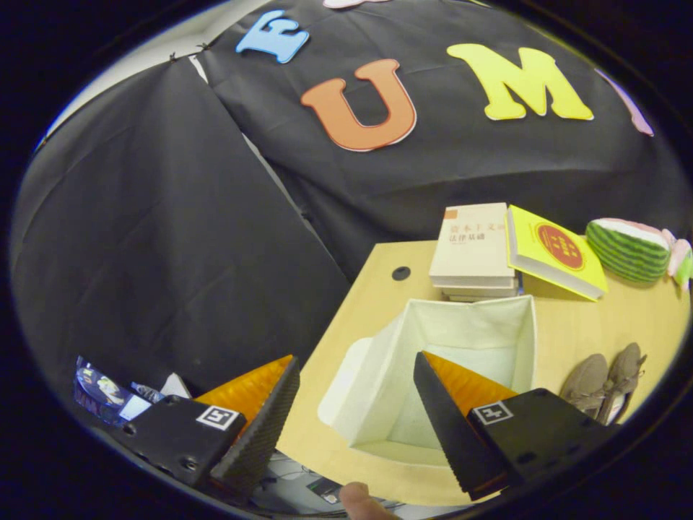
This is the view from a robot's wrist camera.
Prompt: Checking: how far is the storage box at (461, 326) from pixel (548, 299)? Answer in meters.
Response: 0.257 meters

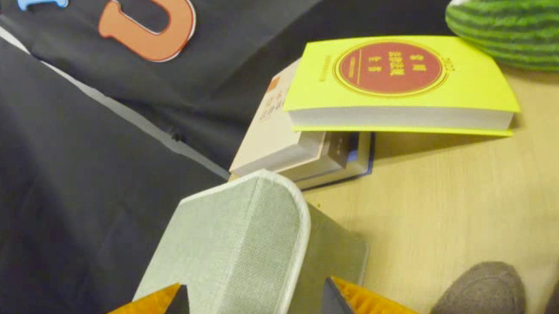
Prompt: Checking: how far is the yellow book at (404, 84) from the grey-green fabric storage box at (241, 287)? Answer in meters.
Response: 0.278 meters

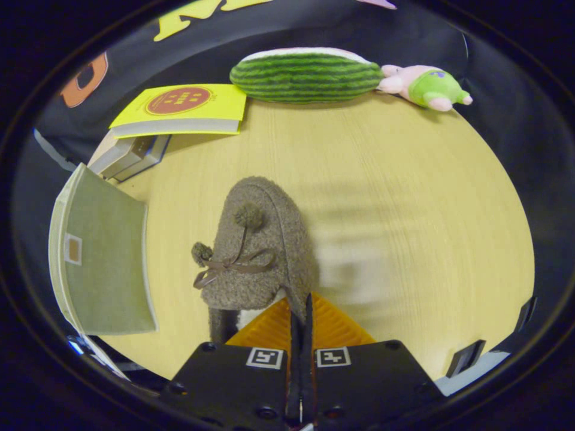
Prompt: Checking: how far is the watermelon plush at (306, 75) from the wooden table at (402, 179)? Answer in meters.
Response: 0.241 meters

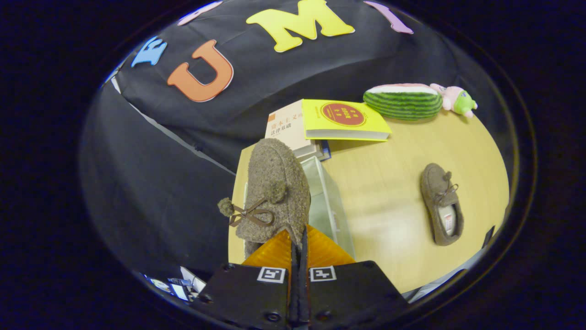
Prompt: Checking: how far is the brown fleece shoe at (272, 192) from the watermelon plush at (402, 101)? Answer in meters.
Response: 0.456 meters

